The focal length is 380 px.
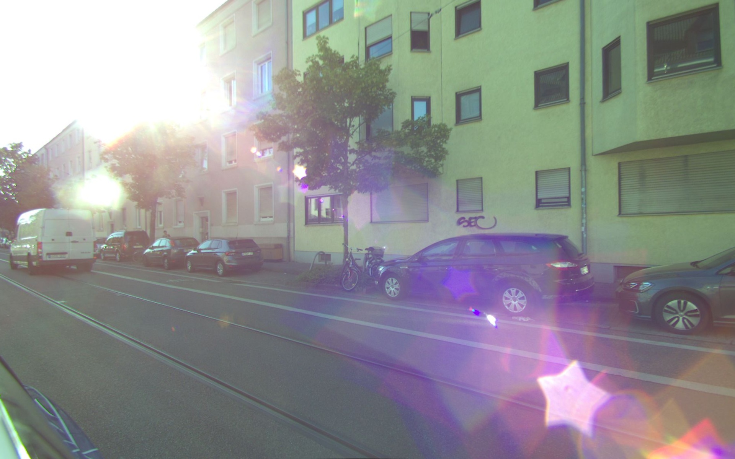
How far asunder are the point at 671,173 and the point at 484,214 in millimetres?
4469

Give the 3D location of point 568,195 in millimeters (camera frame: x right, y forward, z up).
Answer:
(5452, 10065, 843)

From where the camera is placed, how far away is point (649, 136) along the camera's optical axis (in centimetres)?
811

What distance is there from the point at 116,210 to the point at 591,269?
123ft

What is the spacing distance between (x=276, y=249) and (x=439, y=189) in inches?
336

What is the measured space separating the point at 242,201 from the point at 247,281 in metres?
8.24

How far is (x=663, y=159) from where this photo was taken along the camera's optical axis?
8.78 m

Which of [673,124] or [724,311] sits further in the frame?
[673,124]

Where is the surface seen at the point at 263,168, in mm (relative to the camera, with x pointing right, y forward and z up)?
(-4959, 19211, 2945)

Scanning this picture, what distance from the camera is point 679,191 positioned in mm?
8598

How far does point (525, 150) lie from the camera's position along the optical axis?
35.2ft

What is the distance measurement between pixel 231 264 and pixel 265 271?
191cm

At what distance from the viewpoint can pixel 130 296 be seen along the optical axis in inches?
373

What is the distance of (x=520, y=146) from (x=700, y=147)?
3856mm

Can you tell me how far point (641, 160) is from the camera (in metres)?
9.05

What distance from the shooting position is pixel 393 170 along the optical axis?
35.4 feet

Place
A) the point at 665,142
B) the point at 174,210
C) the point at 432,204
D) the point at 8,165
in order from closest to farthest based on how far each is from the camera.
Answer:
the point at 665,142 < the point at 432,204 < the point at 174,210 < the point at 8,165

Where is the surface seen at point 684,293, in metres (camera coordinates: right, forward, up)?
(4.79, 5.67, -0.95)

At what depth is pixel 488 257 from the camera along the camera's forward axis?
7.38 meters

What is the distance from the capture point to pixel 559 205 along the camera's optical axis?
1022 cm

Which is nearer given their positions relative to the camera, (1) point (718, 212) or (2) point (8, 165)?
(1) point (718, 212)

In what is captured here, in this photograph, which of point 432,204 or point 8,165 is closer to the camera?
point 432,204

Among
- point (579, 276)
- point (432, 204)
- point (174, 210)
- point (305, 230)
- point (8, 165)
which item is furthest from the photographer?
point (8, 165)
